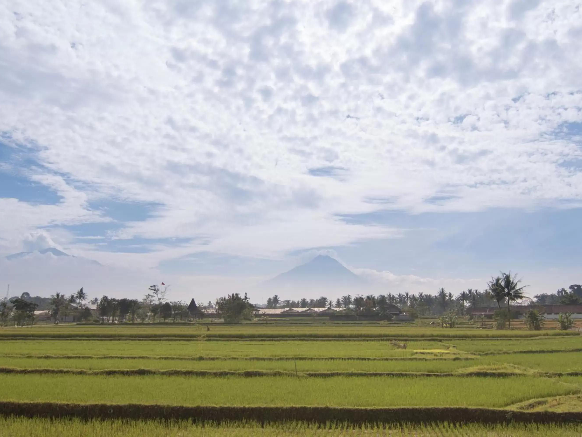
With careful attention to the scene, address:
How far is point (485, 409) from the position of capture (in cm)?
1054

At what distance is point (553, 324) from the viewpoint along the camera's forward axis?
1995 inches

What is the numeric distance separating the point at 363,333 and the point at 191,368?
69.6 ft

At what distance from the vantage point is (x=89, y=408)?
1113cm

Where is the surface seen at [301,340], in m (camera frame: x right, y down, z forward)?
(0.77, 9.00, 33.05)

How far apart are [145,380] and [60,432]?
469 centimetres

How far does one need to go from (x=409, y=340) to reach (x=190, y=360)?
1846 cm

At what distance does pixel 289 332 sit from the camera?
118ft

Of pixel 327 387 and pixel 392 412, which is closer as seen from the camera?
pixel 392 412

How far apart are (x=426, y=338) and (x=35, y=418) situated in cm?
2723

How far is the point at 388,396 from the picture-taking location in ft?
38.4

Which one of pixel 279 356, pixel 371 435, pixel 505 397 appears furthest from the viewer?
pixel 279 356

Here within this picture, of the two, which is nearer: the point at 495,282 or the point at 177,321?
the point at 495,282

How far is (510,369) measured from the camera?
50.8 feet

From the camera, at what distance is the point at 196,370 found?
15.6 metres

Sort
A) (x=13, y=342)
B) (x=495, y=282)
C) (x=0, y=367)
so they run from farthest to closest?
(x=495, y=282), (x=13, y=342), (x=0, y=367)

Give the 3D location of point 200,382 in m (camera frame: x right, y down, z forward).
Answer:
(-2.79, 5.05, 13.81)

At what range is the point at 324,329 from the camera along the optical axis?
137 feet

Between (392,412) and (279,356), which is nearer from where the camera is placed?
(392,412)

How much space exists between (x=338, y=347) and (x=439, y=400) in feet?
47.0

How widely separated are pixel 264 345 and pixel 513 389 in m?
17.3

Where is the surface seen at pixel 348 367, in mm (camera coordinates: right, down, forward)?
(2124, 5462, 16332)

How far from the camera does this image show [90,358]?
19.9 meters
